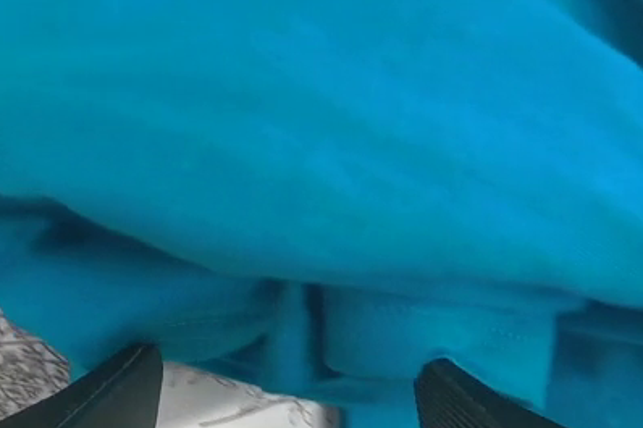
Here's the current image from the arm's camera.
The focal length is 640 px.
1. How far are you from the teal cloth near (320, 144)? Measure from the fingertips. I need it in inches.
About 2.5 in
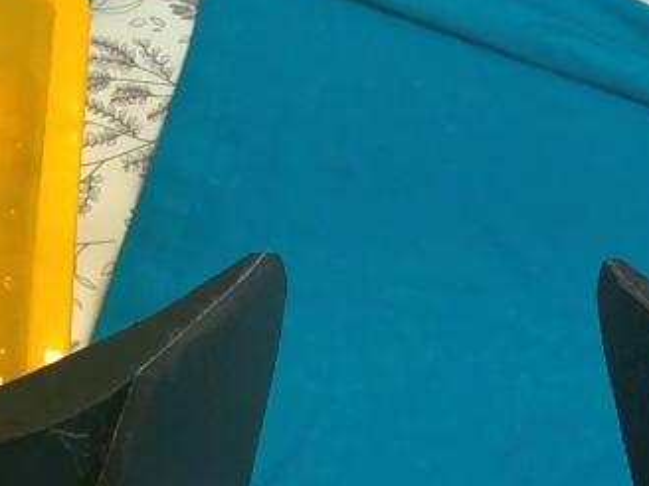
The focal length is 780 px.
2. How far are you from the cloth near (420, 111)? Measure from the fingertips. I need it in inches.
About 9.9 in
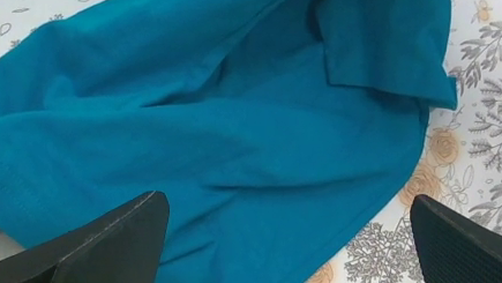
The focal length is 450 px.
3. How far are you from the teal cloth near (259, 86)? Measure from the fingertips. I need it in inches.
About 6.8 in
